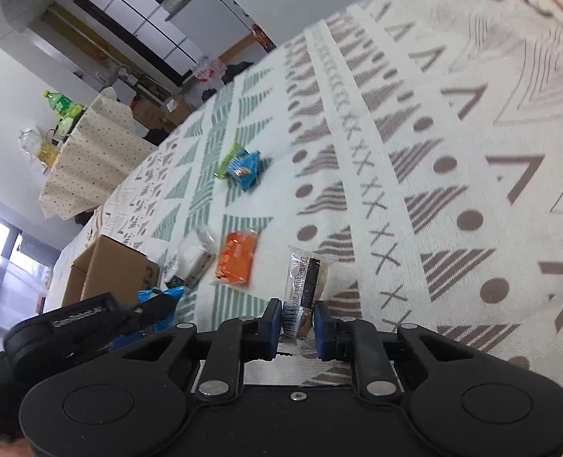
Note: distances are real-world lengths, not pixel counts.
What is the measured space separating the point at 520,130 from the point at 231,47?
275.8 centimetres

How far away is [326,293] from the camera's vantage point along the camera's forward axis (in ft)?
0.62

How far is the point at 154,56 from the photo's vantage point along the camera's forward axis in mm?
2624

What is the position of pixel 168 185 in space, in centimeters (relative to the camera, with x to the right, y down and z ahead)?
(-20.8, -8.0, 49.3)

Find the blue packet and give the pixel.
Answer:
[169,321]

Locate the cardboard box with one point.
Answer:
[107,272]

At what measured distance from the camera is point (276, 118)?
13.54 inches

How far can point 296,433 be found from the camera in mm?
43

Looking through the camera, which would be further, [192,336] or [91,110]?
[91,110]

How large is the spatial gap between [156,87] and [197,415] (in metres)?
3.55

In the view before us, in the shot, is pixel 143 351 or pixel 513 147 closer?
pixel 143 351

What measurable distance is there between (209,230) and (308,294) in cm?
21.4

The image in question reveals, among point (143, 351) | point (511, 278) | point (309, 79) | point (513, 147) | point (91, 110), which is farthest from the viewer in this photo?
point (91, 110)

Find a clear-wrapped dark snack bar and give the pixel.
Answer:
[308, 287]

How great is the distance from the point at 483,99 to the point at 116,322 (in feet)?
1.02

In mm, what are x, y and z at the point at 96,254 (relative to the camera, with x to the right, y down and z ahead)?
(-217, 29, 281)

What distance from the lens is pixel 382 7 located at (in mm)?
312

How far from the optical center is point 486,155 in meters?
0.15

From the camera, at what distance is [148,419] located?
42mm

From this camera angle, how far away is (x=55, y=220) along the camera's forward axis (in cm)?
145.5
